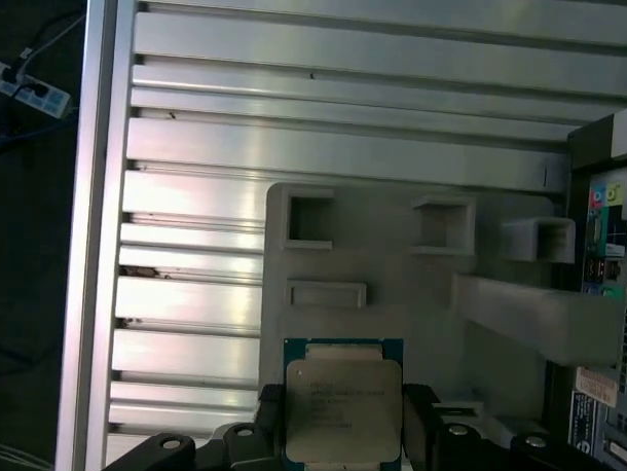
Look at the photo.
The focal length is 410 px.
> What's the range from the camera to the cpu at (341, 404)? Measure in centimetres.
That's 14.6 centimetres.
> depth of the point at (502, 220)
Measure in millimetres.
Maybe 301 millimetres.
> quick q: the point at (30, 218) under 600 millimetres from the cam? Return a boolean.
False
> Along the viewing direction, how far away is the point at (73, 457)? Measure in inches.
Roughly 11.6 inches from the viewpoint.
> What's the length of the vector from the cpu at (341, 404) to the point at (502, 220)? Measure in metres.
About 0.215 metres, straight-line.
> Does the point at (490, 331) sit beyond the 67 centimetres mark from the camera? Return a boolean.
False
